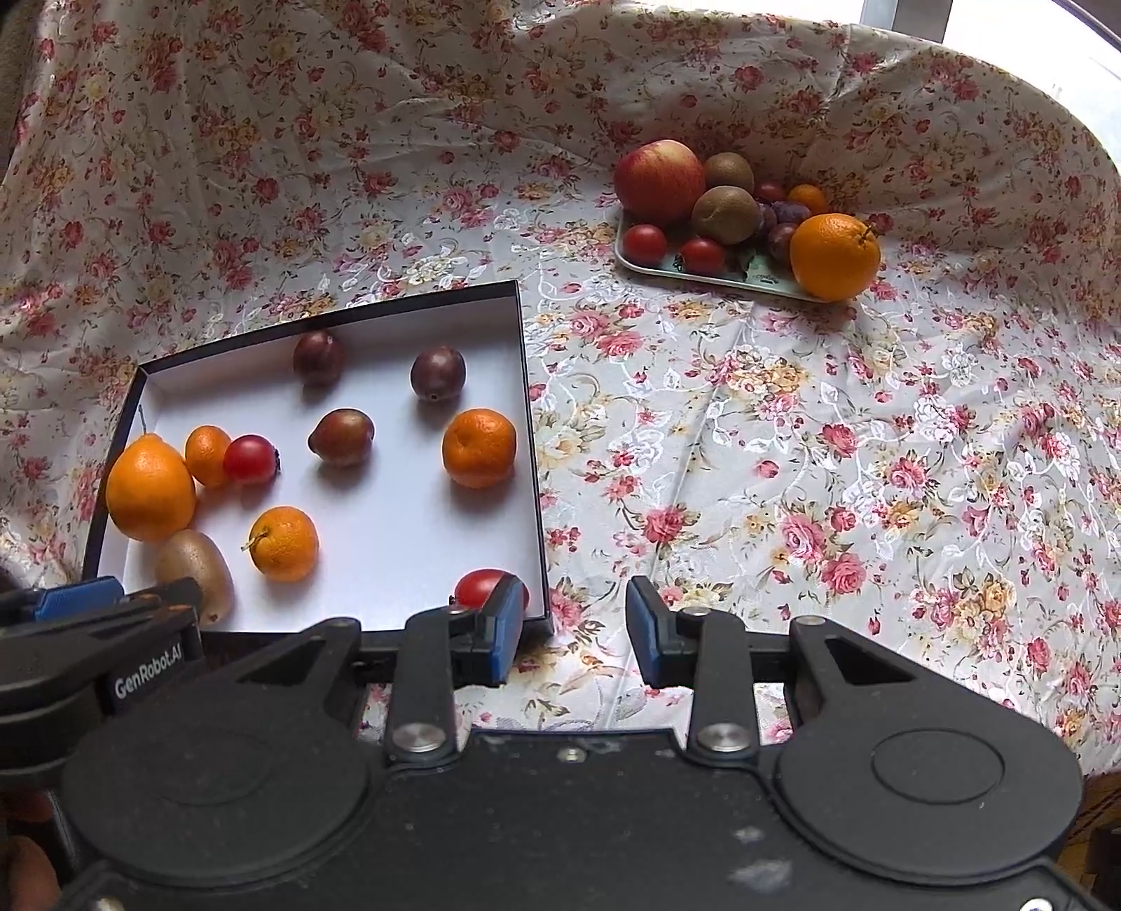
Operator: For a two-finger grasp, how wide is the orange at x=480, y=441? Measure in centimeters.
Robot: I'd say 4.0 centimeters.
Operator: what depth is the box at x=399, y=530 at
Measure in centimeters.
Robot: The depth is 27.8 centimeters.
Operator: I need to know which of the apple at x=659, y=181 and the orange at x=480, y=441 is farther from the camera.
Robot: Probably the apple.
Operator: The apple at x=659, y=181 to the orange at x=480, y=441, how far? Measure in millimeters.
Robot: Roughly 243 millimeters in a straight line.
